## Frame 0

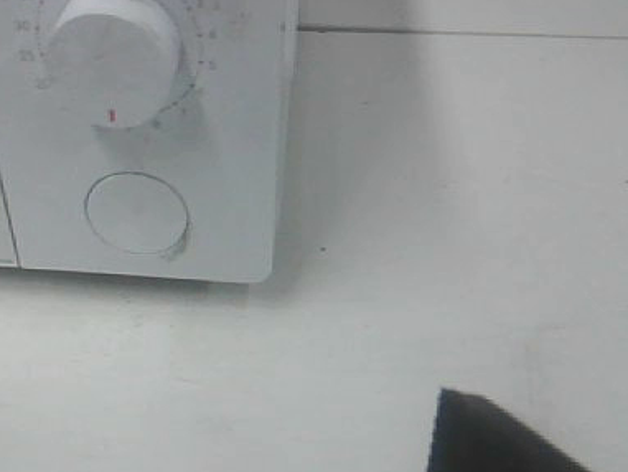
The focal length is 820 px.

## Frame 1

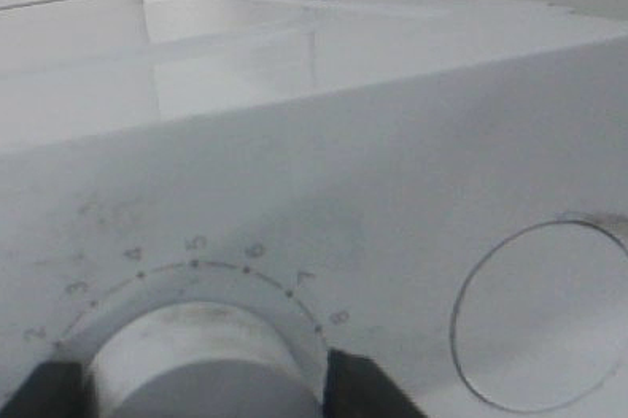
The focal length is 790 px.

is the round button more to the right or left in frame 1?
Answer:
Right
